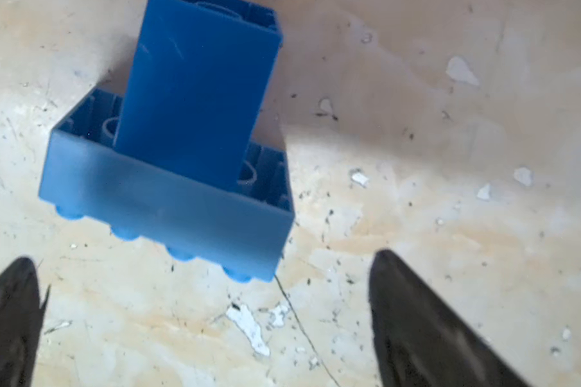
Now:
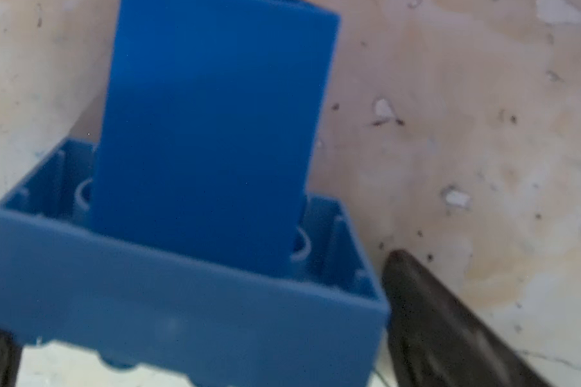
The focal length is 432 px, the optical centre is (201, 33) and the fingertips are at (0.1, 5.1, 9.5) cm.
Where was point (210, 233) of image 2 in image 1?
[189, 156]
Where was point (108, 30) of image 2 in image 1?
out of view
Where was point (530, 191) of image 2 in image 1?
[409, 186]
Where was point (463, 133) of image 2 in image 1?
[375, 136]
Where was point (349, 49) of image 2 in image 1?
[312, 59]
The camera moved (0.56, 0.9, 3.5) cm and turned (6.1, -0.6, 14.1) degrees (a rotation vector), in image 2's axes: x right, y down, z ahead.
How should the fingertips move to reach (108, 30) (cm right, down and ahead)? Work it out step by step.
In image 1: out of view, so can't triangulate
Depth ≈ 9.6 cm
Right of the camera = (x - centre x) × depth / focal length = (108 - 201) × 9.6 / 432 = -2.1 cm
Down from the camera = (y - centre y) × depth / focal length = (30 - 33) × 9.6 / 432 = -0.1 cm
From the fingertips = (right, down, depth) - fingertips = (-2.1, -0.1, 9.6) - (0.1, 5.1, 9.5) = (-2.2, -5.2, 0.1) cm
If I closed now, would that point be between the fingertips? no
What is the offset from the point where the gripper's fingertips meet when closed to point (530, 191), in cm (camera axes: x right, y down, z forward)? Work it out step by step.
In image 1: (409, 186)
Lens distortion: small
With the camera's turn undone = (409, 186) rotated by (-6.1, 0.6, -14.1) degrees = (461, 181)
Shift in x = 461 - 530 = -69 px
Pixels from centre = 461 - 201 = 260 px
Depth = (focal length × move right - pixels from centre × move ahead) / shift = (432 × 0.56 - 260 × 3.5) / (-69) = (241.92 - 910) / (-69) = -668.08 / (-69) = 9.7 cm
Right of the camera ≈ 7.4 cm
Down from the camera ≈ 3.3 cm
From the fingertips = (right, down, depth) - fingertips = (7.4, 3.3, 9.7) - (0.1, 5.1, 9.5) = (7.3, -1.8, 0.2) cm
If I closed now, would that point be between the fingertips? no
